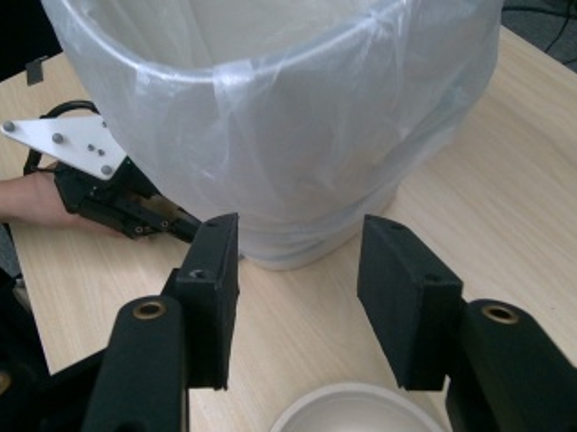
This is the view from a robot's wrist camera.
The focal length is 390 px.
Q: Along the viewing direction, how far away is the bagged bin at pixel 285,116, in inches? Leave out the unit.
A: 5.9
Q: Please compute the straight-line distance between the bagged bin at pixel 285,116 and point 82,290. [inches] Leave out the unit.
A: 12.1
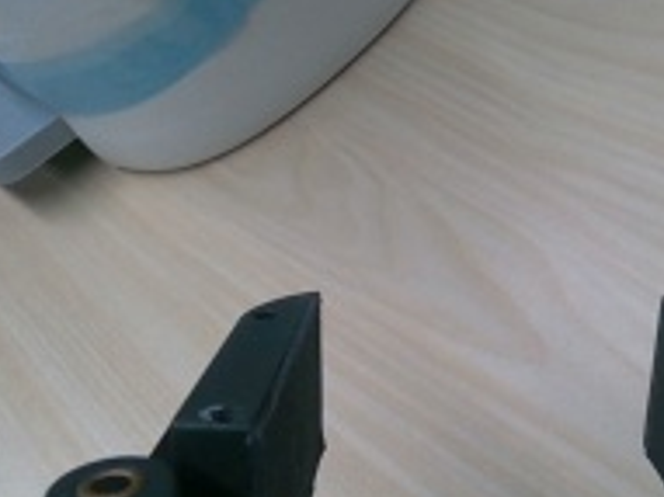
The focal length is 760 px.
Q: Along the viewing direction, how far away is the bin at pixel 269,50, in inches? Leave out the unit.
A: 10.1
Q: Please compute the straight-line distance between the bin at pixel 269,50 and point 53,335. [inches] Leave out the unit.
A: 4.5
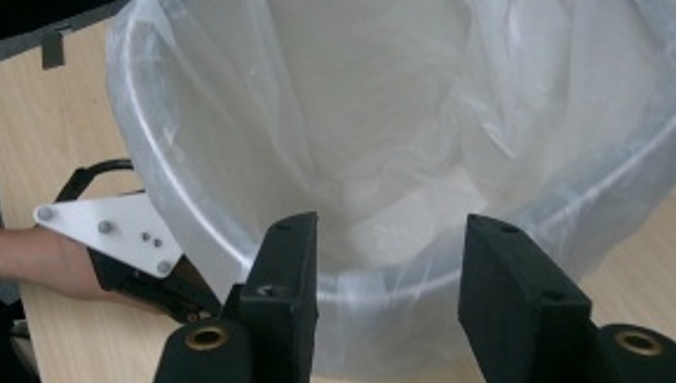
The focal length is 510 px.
Q: Along the viewing direction, how far away is point 524,10, in inches? Leave out the unit.
A: 10.1
Q: Please compute the straight-line distance between point 191,59 and point 524,10. [inches] Leave out the unit.
A: 6.4
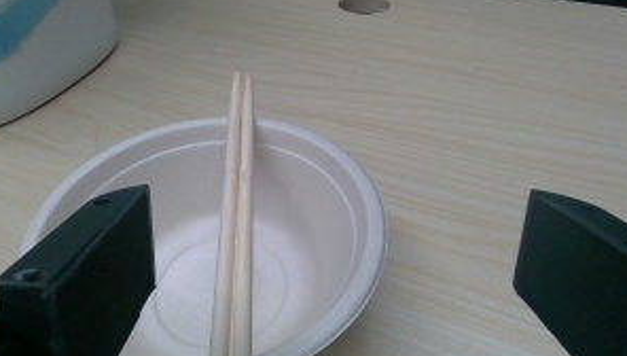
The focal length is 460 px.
Q: Along the viewing direction, how far away is the bowl at pixel 308,185, in inches? Leave out the unit.
A: 8.1
Q: Please compute the straight-line distance between the bowl at pixel 308,185 and point 244,301. [inches] Leave out the unit.
A: 3.1
